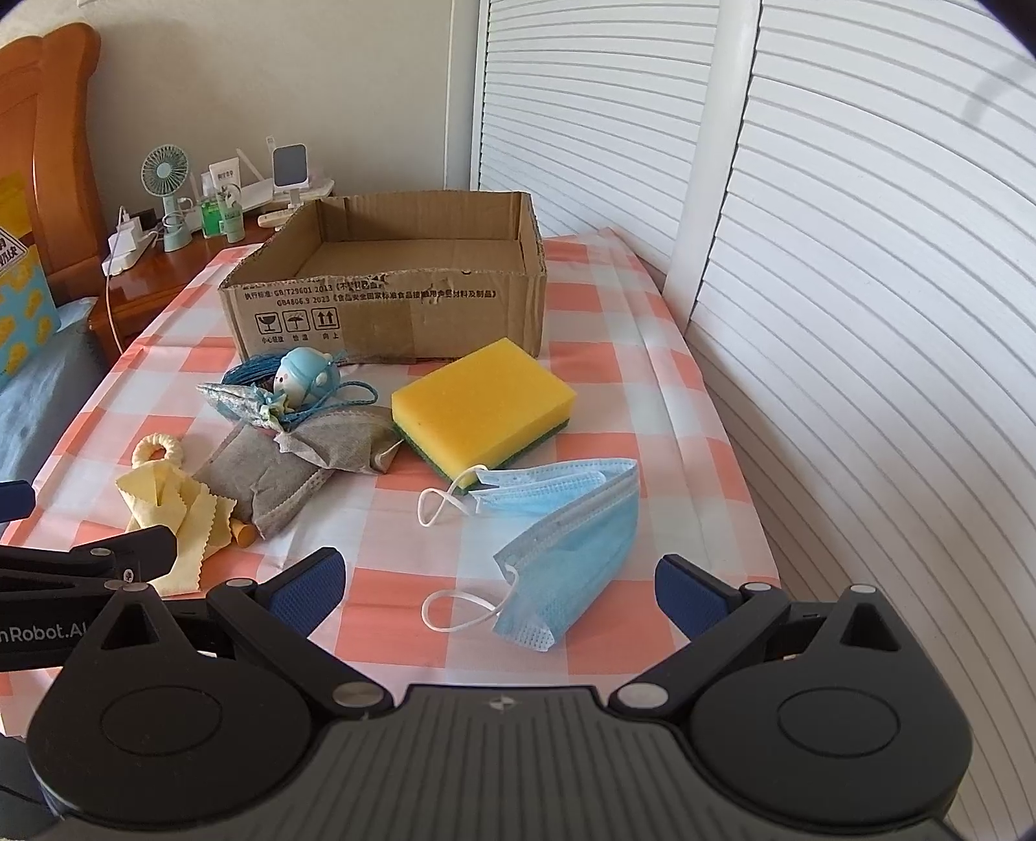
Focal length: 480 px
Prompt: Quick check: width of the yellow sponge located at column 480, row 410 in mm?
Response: 102mm

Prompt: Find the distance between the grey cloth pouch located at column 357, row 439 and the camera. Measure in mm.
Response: 286mm

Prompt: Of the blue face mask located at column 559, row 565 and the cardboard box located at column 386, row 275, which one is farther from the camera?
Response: the cardboard box

